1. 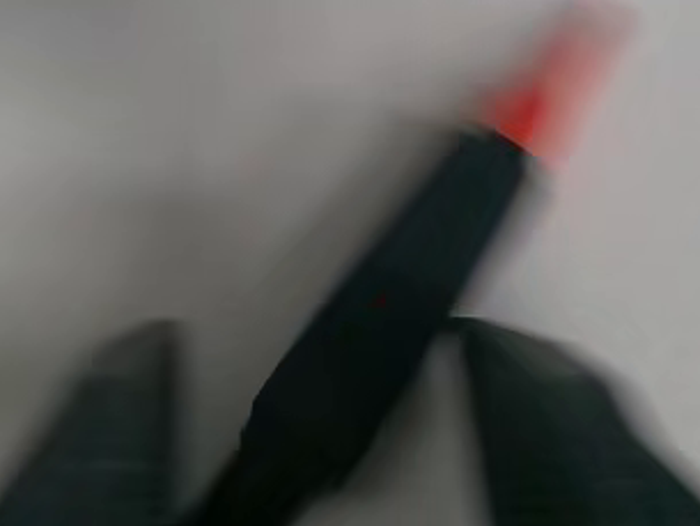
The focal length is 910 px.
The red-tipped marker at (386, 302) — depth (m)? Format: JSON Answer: {"estimate_m": 0.104}
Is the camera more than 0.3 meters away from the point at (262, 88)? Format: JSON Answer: {"estimate": false}
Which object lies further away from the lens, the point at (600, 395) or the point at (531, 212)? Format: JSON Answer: {"estimate": "point at (531, 212)"}
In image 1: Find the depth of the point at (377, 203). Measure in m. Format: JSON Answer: {"estimate_m": 0.113}
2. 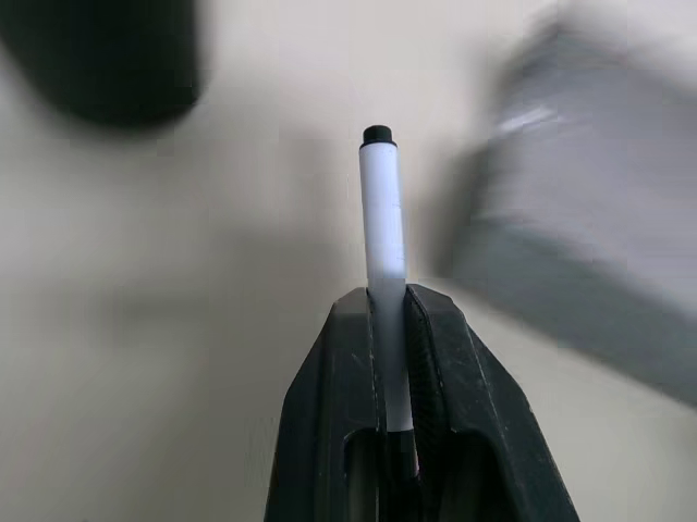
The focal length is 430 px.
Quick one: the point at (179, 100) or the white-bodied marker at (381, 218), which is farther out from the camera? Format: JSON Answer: {"estimate": "point at (179, 100)"}
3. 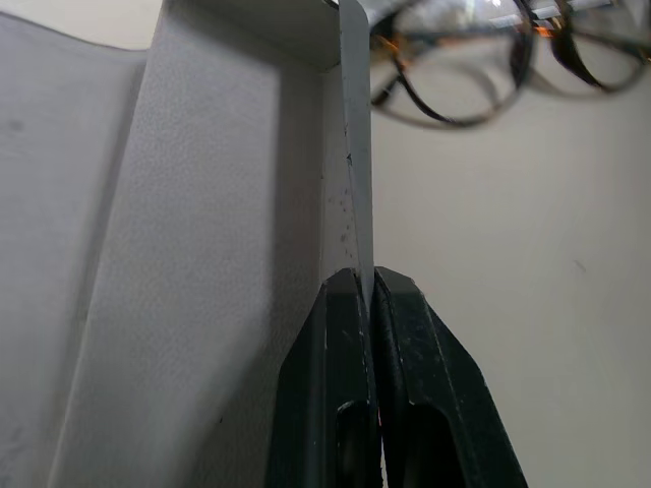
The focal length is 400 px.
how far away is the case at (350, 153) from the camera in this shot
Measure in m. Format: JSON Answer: {"estimate_m": 0.114}
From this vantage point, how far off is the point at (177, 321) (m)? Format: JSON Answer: {"estimate_m": 0.093}
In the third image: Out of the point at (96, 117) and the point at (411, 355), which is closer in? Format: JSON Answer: {"estimate": "point at (411, 355)"}
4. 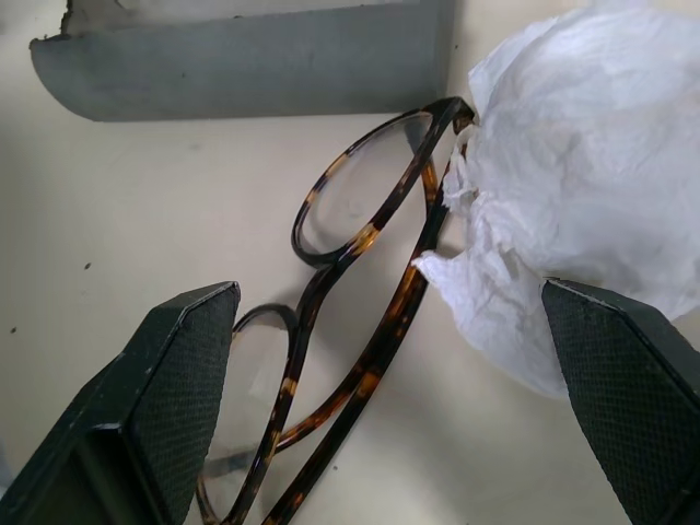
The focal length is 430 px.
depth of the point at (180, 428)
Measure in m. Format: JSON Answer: {"estimate_m": 0.068}
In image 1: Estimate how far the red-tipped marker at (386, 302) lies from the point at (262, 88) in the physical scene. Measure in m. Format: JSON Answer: {"estimate_m": 0.033}
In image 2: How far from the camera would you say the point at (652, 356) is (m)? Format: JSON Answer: {"estimate_m": 0.145}
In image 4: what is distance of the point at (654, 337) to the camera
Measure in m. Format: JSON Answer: {"estimate_m": 0.066}
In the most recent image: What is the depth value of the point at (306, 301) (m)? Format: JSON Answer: {"estimate_m": 0.124}
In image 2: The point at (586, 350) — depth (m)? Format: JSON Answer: {"estimate_m": 0.154}
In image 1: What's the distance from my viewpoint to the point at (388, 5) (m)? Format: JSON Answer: {"estimate_m": 0.123}
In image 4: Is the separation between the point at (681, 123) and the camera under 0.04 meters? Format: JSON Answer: {"estimate": false}
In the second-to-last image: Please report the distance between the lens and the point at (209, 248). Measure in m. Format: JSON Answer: {"estimate_m": 0.104}
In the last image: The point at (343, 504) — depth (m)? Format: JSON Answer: {"estimate_m": 0.107}
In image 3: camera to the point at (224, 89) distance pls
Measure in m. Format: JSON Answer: {"estimate_m": 0.127}
